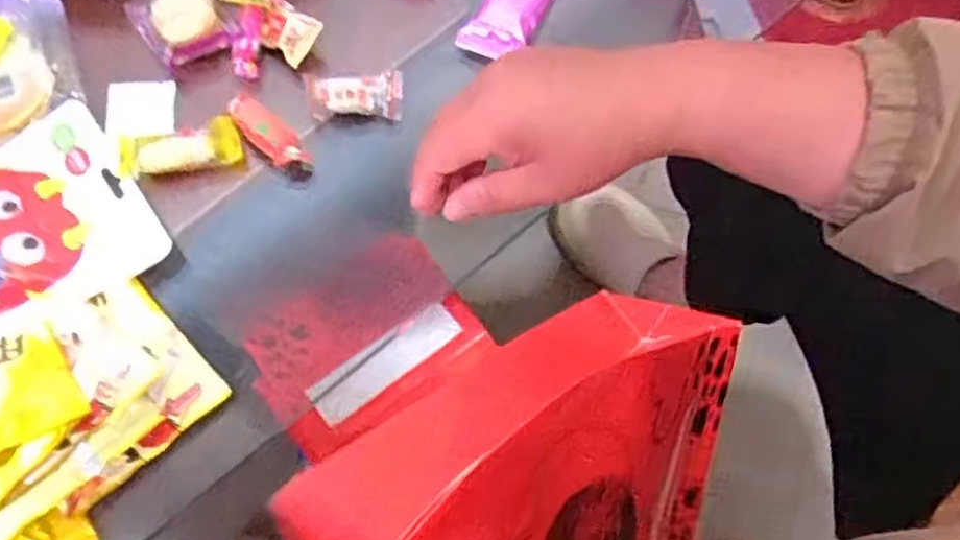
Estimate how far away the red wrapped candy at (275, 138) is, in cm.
46.7
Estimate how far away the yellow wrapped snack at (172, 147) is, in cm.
46.4
